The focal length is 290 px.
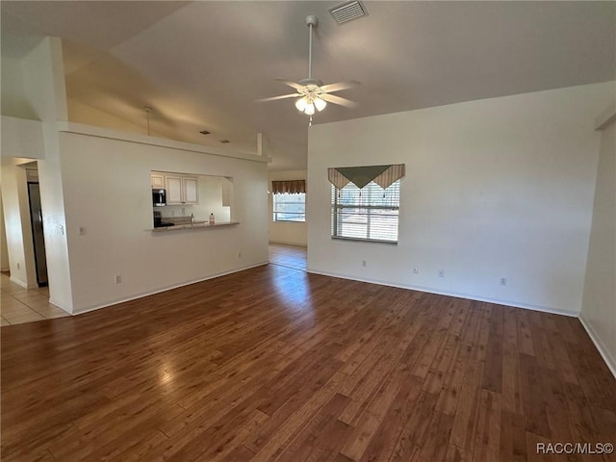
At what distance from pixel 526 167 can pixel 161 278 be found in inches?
225

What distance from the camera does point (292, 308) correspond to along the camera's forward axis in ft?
13.4

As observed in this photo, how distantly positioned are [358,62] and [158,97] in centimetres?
378

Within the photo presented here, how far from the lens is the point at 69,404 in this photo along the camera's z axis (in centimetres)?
216

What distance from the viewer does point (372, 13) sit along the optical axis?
111 inches

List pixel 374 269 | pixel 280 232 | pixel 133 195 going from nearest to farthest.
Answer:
pixel 133 195 < pixel 374 269 < pixel 280 232

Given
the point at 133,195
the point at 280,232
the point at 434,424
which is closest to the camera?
the point at 434,424

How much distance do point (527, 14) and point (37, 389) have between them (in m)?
5.29

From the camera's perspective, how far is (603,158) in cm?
336

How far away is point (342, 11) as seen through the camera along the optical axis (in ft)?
9.04

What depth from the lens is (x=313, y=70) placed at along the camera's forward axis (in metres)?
3.80

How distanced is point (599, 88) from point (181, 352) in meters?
5.60

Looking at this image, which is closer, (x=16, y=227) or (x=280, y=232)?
(x=16, y=227)

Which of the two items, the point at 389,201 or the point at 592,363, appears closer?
the point at 592,363

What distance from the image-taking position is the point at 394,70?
3.67 meters

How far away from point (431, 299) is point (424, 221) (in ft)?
4.06

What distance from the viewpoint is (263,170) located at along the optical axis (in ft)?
22.0

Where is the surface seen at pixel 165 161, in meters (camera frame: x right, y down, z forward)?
(-2.37, -1.15, 4.78)

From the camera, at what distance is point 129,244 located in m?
4.36

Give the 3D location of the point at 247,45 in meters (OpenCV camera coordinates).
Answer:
(-0.74, -2.28, 3.56)

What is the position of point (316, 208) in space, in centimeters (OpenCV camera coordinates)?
(17, -46, 586)

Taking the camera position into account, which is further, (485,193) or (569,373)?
(485,193)

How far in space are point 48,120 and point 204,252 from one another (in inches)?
115
